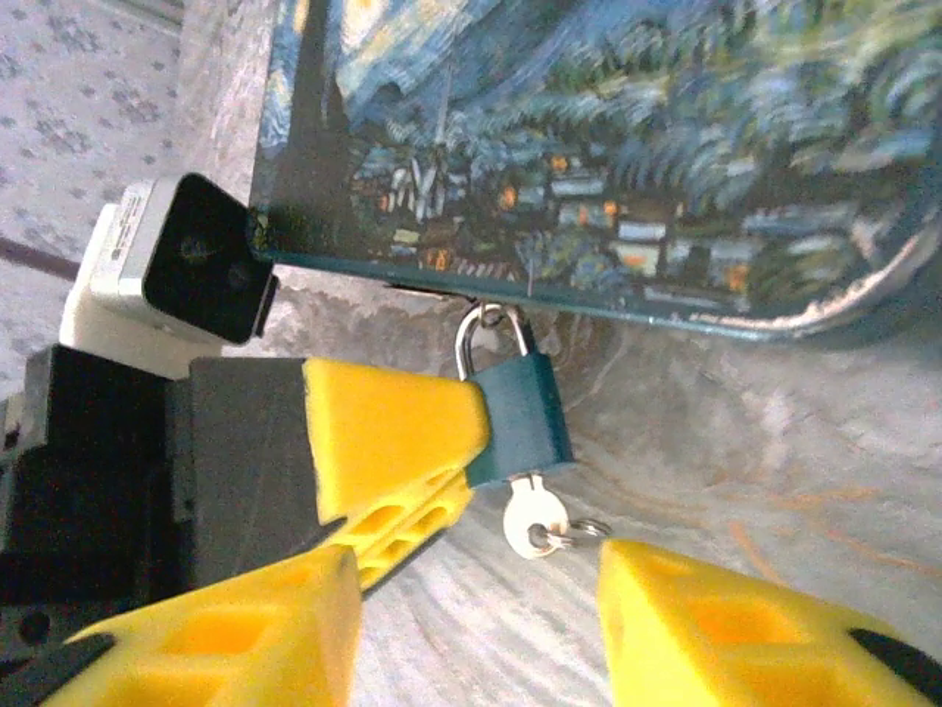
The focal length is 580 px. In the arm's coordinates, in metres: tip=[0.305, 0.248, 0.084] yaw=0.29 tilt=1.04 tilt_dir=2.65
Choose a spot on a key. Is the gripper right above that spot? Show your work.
Key: at (530, 517)
Where the gripper would land: (700, 538)
Error right in the picture ≈ -0.013 m
Error up in the picture ≈ 0.007 m
Picture right, in the arm's axes = (cos(yaw), sin(yaw)) = (cos(0.29), sin(0.29)) = (0.958, 0.286)
Picture up, in the arm's axes = (-sin(yaw), cos(yaw)) = (-0.286, 0.958)
Move = error right × picture right + error up × picture up = -0.013 × (0.958, 0.286) + 0.007 × (-0.286, 0.958) = (-0.014, 0.003) m
Goal = tip + move = (0.305, 0.248) + (-0.014, 0.003) = (0.291, 0.251) m
Length of the move = √((-0.014)² + 0.003²) = 0.014 m
Lined up (within 0.02 m)? 0.014 < 0.02, so yes
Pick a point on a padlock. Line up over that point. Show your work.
Padlock: at (518, 413)
Where the gripper would land: (700, 538)
Error right in the picture ≈ -0.011 m
Error up in the picture ≈ 0.028 m
Picture right, in the arm's axes = (cos(yaw), sin(yaw)) = (cos(0.29), sin(0.29)) = (0.958, 0.286)
Picture up, in the arm's axes = (-sin(yaw), cos(yaw)) = (-0.286, 0.958)
Move = error right × picture right + error up × picture up = -0.011 × (0.958, 0.286) + 0.028 × (-0.286, 0.958) = (-0.019, 0.024) m
Goal = tip + move = (0.305, 0.248) + (-0.019, 0.024) = (0.286, 0.272) m
Length of the move = √((-0.019)² + 0.024²) = 0.031 m
Lined up before the move (within 0.02 m)? 0.031 ≥ 0.02, so no
